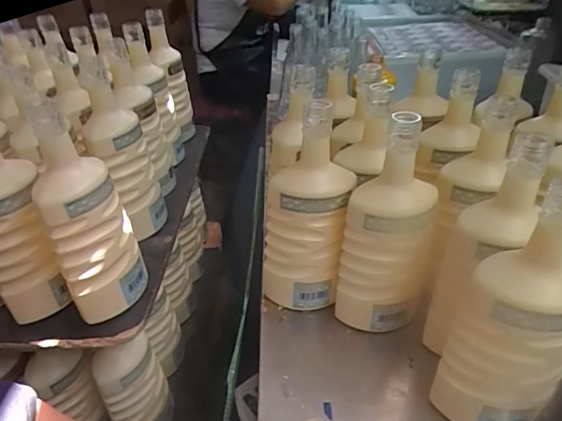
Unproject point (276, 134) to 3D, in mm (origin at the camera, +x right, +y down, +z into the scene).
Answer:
(-5, -95, 547)

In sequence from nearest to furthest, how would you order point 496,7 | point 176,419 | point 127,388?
1. point 127,388
2. point 176,419
3. point 496,7

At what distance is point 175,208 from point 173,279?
14.1 cm

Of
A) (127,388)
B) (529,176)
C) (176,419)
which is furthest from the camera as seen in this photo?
(176,419)

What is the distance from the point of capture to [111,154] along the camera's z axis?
54.1cm

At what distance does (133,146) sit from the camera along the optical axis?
1.824 feet

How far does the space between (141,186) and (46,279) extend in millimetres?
164

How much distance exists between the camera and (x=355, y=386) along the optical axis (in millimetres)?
460

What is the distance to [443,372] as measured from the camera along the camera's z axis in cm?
41.4

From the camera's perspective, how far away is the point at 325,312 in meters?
0.549

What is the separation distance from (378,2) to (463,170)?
2.336ft

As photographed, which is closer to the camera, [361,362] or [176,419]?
[361,362]

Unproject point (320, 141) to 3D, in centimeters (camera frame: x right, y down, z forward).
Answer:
(4.0, -7.0, 44.7)

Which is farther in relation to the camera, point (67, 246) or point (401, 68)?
point (401, 68)

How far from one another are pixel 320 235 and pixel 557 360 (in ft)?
0.791

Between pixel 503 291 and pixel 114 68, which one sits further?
pixel 114 68

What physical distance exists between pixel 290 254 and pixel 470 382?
0.218 metres

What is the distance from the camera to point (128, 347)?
58.4 cm

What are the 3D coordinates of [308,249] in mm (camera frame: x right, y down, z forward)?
(31, 44, 490)

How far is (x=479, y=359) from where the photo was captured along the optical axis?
375 mm

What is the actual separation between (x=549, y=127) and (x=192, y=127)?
0.593 meters

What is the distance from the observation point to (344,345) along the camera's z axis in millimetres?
508

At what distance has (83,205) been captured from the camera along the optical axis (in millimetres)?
434
